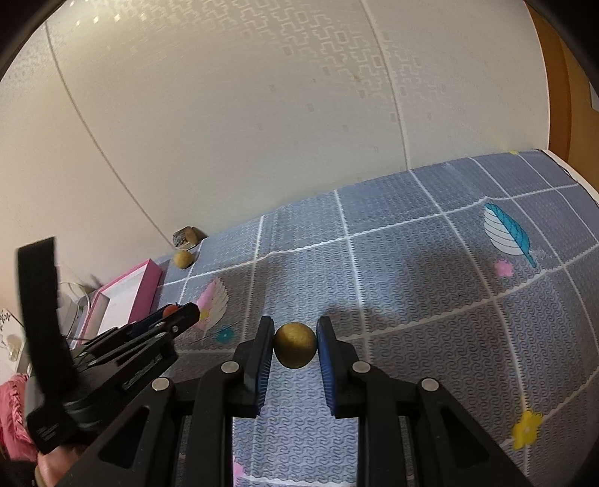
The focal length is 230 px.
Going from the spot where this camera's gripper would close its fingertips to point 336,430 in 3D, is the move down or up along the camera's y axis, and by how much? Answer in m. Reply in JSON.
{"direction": "down", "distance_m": 0.070}

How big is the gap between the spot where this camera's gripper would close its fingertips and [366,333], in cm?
5.8

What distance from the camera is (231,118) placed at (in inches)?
8.85

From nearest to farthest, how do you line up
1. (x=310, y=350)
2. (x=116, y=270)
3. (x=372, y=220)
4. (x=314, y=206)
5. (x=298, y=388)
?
(x=310, y=350)
(x=298, y=388)
(x=372, y=220)
(x=314, y=206)
(x=116, y=270)

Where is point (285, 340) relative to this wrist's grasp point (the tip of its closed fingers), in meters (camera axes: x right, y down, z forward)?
(-0.005, 0.002, -0.022)

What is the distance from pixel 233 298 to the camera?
23.0 cm

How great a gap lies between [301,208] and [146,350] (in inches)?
9.32

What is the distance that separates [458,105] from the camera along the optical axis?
192 mm

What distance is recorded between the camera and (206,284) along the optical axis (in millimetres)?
262

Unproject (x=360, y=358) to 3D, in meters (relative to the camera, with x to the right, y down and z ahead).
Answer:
(0.045, 0.066, 0.143)

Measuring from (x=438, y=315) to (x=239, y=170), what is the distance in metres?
0.27

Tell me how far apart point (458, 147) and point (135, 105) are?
0.44m

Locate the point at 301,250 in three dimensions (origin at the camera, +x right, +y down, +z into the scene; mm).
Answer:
(7, -12, 238)

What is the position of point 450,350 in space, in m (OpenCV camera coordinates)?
(0.103, 0.059, 0.118)

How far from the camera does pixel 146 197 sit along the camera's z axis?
293mm

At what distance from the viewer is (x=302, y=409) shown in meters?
0.13

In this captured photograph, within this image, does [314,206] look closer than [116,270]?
Yes

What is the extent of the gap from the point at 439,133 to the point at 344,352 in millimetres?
302

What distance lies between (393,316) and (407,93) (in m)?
0.25

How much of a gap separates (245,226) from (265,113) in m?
0.15

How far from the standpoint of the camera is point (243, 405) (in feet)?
0.20

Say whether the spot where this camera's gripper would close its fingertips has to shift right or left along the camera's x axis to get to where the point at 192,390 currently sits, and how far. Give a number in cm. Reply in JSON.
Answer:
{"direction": "left", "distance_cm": 3.6}

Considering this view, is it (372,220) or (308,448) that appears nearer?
(308,448)

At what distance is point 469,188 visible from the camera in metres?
0.20

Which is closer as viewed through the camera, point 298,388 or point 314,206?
point 298,388

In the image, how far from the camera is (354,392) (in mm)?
67

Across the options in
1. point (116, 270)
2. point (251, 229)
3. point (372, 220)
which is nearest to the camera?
point (372, 220)
